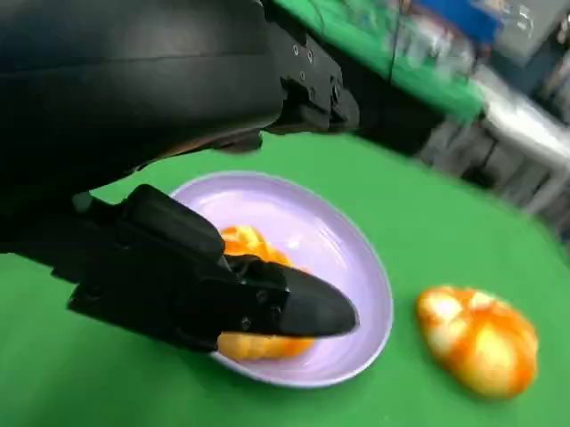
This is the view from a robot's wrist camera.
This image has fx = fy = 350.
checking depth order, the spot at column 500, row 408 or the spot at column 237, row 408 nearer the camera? The spot at column 237, row 408
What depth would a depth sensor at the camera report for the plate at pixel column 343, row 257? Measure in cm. Roughly 34.9 cm
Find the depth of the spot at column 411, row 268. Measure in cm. Roughly 39.5 cm
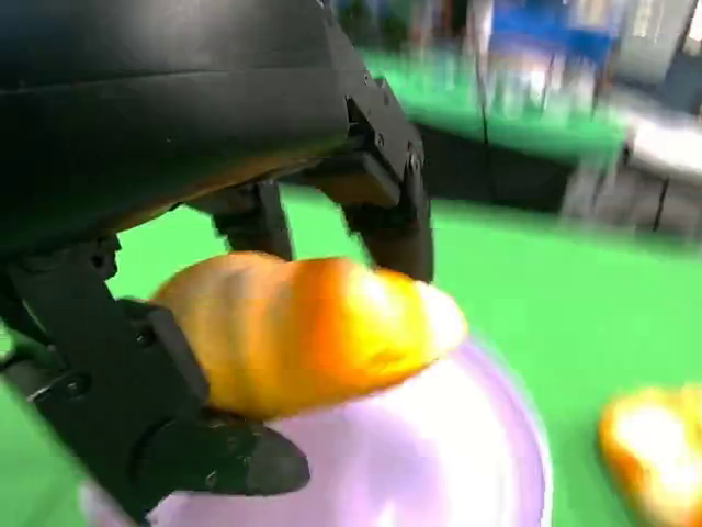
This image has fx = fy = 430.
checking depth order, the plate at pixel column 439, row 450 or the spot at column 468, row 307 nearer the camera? The plate at pixel column 439, row 450
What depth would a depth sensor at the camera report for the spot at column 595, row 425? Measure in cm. Roughly 23.8 cm
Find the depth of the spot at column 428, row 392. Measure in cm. Roughly 23.4 cm
